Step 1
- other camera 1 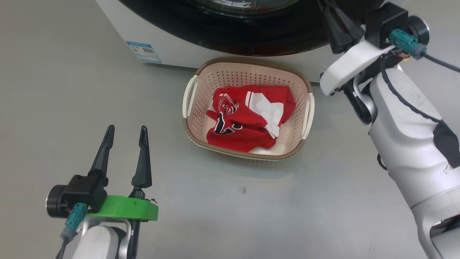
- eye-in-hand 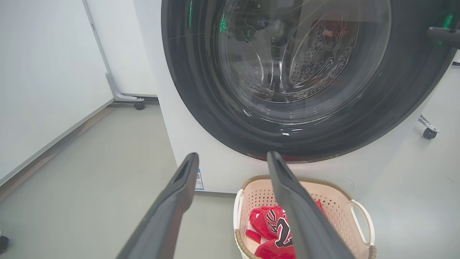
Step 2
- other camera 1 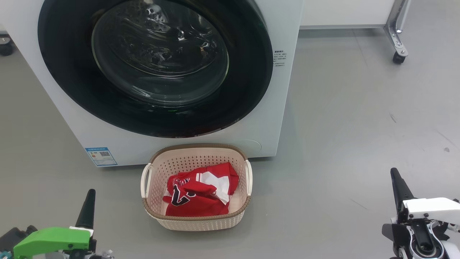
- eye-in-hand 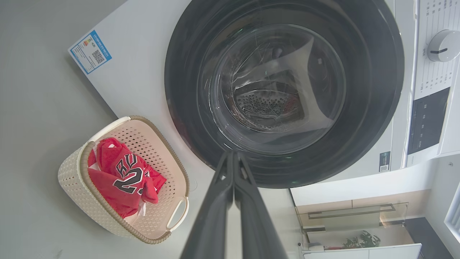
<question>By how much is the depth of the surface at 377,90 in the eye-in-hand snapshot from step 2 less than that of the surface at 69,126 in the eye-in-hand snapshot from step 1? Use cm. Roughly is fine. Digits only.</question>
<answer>46</answer>
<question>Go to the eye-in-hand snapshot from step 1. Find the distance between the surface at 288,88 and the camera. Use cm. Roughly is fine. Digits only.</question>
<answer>37</answer>
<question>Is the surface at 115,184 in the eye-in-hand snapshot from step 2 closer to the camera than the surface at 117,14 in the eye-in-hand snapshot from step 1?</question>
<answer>Yes.</answer>
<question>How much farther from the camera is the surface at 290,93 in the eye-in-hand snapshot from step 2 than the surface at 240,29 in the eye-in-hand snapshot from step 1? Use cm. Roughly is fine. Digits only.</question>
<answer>8</answer>
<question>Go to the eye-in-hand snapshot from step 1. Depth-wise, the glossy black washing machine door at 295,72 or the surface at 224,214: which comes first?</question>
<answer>glossy black washing machine door at 295,72</answer>
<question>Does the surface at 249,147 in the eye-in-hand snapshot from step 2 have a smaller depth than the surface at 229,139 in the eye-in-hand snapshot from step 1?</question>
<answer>No.</answer>
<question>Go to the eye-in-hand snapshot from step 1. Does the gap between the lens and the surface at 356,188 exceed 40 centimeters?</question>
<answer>Yes.</answer>
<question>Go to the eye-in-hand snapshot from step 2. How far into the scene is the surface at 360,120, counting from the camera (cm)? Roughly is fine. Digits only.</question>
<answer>34</answer>
